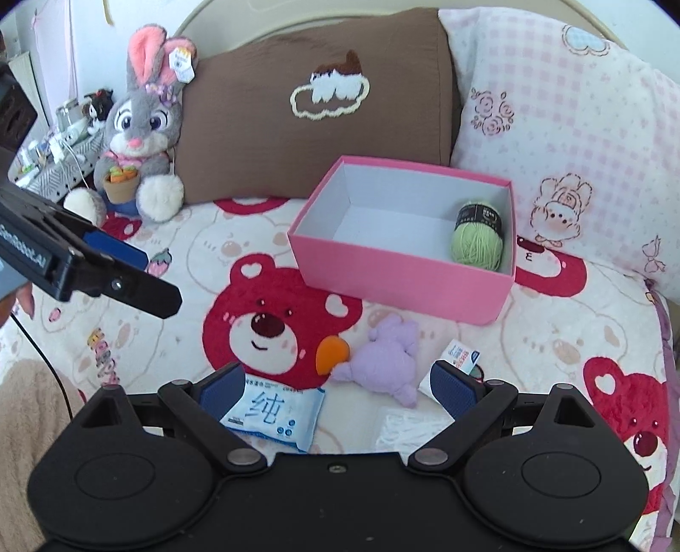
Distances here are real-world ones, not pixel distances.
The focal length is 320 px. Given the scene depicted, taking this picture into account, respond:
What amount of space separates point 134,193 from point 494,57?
2.471 feet

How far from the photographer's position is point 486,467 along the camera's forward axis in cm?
5.0

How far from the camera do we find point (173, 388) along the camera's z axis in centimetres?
8.3

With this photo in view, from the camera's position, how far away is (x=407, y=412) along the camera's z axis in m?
0.325

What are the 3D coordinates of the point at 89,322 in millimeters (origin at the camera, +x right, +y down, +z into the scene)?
(-493, 57, 487)

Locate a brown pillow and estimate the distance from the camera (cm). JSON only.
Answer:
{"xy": [322, 119], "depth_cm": 48.1}

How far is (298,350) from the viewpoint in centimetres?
42.1

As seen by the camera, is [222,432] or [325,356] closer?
[222,432]

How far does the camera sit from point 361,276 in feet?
1.350

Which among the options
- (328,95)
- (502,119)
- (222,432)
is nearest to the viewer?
(222,432)

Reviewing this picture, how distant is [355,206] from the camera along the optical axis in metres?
0.583

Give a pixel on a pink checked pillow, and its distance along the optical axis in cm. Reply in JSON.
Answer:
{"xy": [565, 127], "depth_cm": 32.5}

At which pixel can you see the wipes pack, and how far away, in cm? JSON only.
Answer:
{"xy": [272, 414], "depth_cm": 34.5}

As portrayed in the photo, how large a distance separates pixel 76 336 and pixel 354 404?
550 millimetres

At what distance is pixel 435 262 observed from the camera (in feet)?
1.108

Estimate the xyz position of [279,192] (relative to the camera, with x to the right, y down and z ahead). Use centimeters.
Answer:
(-11.8, -20.7, 61.8)

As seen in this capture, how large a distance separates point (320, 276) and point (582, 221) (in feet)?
1.445

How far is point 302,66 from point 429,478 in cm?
61.4

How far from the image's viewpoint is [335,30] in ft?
1.349

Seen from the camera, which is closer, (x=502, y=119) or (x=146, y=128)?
(x=502, y=119)

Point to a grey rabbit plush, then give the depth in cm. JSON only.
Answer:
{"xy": [136, 140], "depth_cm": 53.8}
